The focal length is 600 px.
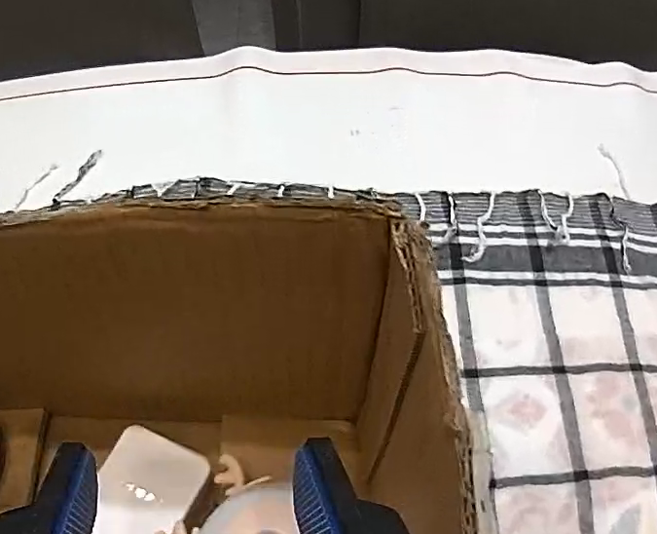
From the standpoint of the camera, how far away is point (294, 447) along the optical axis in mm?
269

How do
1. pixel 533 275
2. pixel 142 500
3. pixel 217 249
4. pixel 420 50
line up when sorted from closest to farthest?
pixel 217 249
pixel 142 500
pixel 533 275
pixel 420 50

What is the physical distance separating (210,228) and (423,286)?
0.07 m

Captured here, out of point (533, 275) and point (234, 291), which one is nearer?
point (234, 291)

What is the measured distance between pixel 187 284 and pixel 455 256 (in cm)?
20.4

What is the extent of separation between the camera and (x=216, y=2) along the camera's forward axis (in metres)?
2.05

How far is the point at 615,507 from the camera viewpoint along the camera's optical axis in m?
0.26

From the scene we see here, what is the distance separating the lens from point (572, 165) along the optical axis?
0.42 metres

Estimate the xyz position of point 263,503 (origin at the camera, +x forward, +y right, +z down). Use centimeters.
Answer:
(21.8, -2.3, 9.1)

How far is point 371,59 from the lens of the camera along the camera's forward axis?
1.618ft

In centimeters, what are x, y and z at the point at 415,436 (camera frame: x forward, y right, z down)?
(16.9, 2.6, 4.8)

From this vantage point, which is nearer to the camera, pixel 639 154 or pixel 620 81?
pixel 639 154

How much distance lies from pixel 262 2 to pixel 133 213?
210.3 cm

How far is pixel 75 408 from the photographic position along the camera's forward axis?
0.27 meters

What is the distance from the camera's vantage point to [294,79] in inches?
18.66

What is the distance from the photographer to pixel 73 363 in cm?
23.4

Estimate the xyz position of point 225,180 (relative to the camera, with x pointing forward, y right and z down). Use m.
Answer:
(0.392, -0.067, -0.057)

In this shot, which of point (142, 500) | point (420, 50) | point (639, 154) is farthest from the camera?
point (420, 50)

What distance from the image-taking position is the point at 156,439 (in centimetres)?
24.6

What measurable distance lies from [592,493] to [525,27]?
0.44m

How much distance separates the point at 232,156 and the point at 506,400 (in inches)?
9.59

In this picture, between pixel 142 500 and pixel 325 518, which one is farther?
pixel 142 500

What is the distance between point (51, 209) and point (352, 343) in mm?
120
